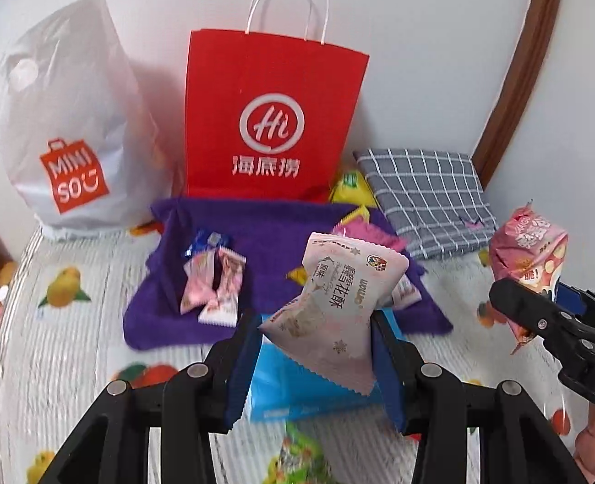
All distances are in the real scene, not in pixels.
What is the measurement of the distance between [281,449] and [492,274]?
0.481 m

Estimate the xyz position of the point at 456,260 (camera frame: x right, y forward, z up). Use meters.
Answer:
(0.291, 0.459, -0.033)

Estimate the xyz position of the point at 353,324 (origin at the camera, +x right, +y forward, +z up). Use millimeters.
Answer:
(23, 112, -34)

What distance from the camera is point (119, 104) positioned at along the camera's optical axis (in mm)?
239

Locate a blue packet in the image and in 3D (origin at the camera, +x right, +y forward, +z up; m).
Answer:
(299,390), at (0.001, 0.200, -0.116)

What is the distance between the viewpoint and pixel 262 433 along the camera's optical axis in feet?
0.699

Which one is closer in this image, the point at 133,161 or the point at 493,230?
the point at 133,161

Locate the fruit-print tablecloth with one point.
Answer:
(71, 339)

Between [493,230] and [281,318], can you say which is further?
[493,230]

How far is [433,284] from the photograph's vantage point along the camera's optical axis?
39.7 centimetres

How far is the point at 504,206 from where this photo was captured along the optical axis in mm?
588

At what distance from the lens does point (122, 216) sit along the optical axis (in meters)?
0.334

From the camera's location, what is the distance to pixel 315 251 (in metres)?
0.131

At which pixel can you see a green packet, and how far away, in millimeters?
(299, 477), 156 millimeters

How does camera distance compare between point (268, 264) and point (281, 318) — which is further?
point (268, 264)

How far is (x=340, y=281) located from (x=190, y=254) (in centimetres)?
25.6

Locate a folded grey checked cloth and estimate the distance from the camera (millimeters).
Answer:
(428,197), 503 millimeters

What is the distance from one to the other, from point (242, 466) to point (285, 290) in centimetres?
20.7

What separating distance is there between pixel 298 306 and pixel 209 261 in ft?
0.674

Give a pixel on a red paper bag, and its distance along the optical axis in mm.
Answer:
[272, 109], 323 mm

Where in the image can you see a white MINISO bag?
(71, 119)

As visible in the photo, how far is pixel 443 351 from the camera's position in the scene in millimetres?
309

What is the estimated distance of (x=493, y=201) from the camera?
61.8cm
